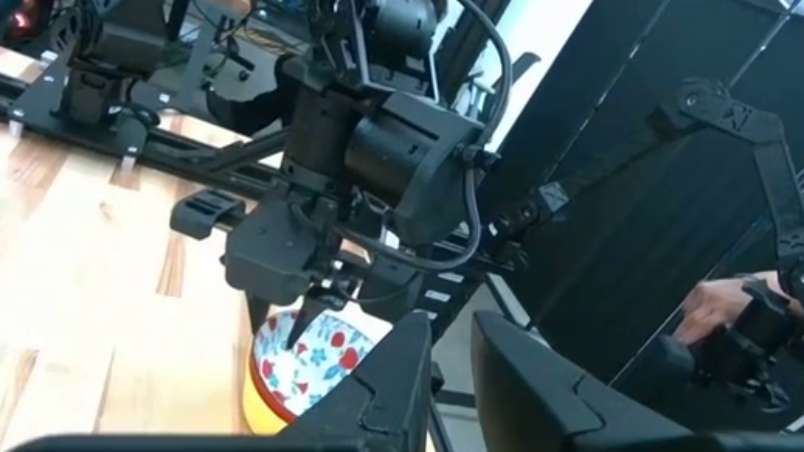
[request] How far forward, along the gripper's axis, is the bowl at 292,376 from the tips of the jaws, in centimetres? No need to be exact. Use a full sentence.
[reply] Only counting the approach direction, the bowl at 292,376 is forward of the fingertip plane by 27 cm.
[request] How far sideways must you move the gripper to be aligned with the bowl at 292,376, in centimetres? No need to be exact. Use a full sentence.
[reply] The side-to-side move that centers the gripper on the bowl at 292,376 is 11 cm to the left.
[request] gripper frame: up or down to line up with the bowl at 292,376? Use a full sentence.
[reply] To aim directly at the bowl at 292,376, the end effector must shift, in its own frame, down.
